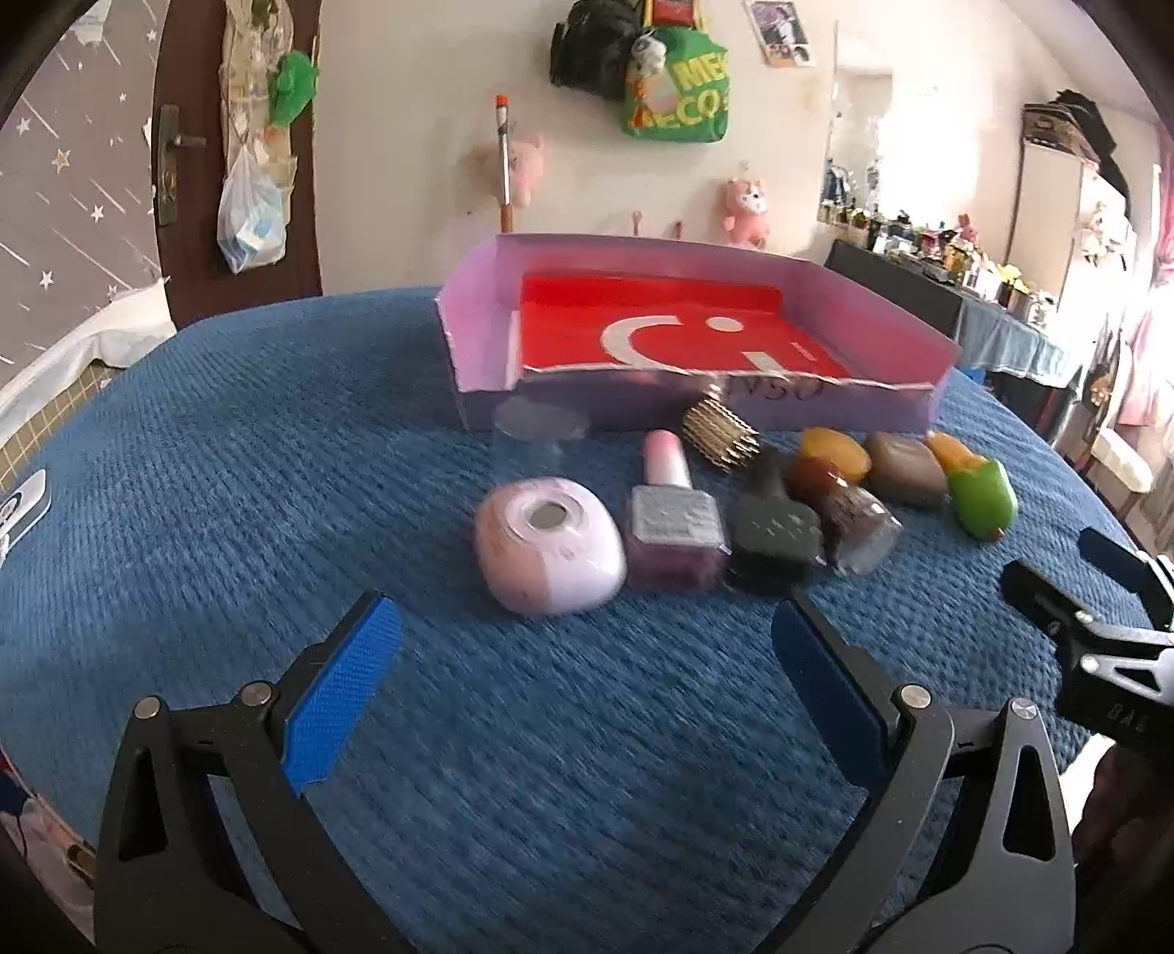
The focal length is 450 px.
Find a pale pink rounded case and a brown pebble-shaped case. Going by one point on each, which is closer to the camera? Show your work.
Pale pink rounded case: at (547, 544), depth ≈ 13.2 cm
Brown pebble-shaped case: at (903, 470), depth ≈ 18.4 cm
Compare the depths: 13.2 < 18.4
Closer: pale pink rounded case
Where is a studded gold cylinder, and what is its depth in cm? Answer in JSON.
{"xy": [720, 437], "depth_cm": 19.4}
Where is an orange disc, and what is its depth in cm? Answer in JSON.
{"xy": [833, 452], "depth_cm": 19.2}
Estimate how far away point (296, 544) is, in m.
0.150
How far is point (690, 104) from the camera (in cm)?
93.9
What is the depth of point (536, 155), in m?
1.071
